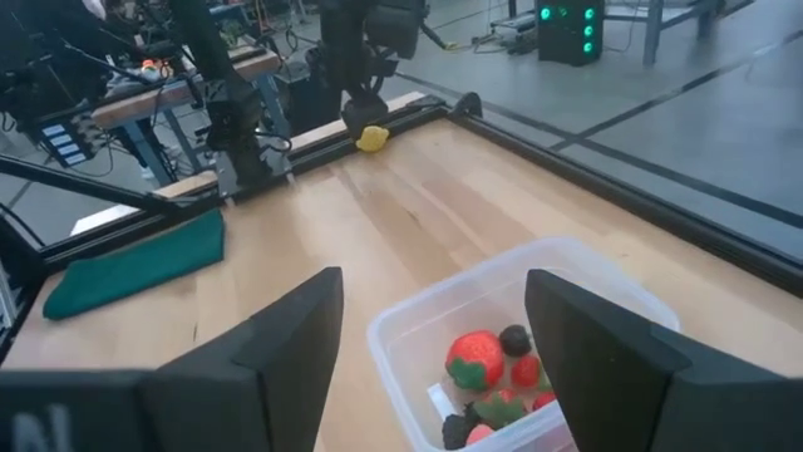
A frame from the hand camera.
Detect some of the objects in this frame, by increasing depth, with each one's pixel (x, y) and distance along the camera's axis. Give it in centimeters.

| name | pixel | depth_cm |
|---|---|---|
| red toy strawberry | [501, 408] | 26.8 |
| black toy berry | [471, 414] | 27.9 |
| red toy strawberry | [545, 398] | 29.1 |
| red toy strawberry | [474, 360] | 30.3 |
| red toy strawberry | [526, 369] | 30.3 |
| clear plastic container | [409, 342] | 30.5 |
| black toy berry | [515, 340] | 33.4 |
| wooden workbench | [442, 200] | 55.7 |
| green folded cloth | [89, 284] | 56.7 |
| wooden workbench | [107, 117] | 159.1 |
| black computer tower | [570, 32] | 314.9 |

